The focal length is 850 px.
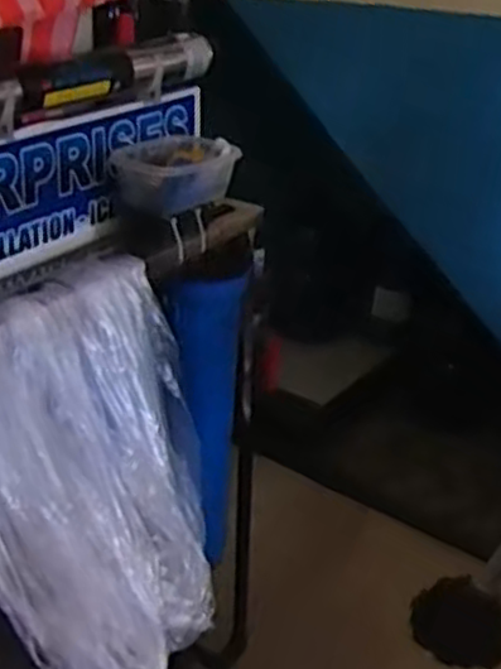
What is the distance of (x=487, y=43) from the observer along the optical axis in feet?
6.119

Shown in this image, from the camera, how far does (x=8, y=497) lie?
765mm

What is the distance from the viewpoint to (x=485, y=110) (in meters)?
1.870

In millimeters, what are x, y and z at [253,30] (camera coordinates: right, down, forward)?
(7, -722, 1986)

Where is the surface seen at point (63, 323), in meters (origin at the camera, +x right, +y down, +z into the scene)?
(-0.196, -0.011, 0.887)

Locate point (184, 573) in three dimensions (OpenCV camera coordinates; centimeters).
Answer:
(-6.8, 24.1, 88.7)

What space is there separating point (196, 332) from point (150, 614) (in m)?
0.428

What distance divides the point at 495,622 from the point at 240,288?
103.5 cm

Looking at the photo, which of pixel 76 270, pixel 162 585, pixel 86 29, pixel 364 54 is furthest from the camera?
pixel 364 54

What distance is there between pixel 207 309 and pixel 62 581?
18.26 inches

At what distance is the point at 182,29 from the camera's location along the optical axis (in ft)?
3.676

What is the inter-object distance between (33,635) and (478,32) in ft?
5.204

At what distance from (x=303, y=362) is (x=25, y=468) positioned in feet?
5.526

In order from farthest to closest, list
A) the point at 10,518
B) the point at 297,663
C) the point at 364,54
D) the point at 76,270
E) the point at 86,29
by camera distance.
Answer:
the point at 364,54 → the point at 297,663 → the point at 86,29 → the point at 76,270 → the point at 10,518

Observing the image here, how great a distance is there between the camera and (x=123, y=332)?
944 millimetres

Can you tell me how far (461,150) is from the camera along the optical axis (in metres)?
1.885

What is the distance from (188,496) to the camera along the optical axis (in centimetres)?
101.3

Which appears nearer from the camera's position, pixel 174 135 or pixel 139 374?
pixel 139 374

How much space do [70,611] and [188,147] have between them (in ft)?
2.117

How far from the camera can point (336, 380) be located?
7.782 feet

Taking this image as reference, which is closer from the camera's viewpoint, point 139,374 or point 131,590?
point 131,590

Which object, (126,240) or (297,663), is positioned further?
(297,663)

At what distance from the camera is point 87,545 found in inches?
31.81
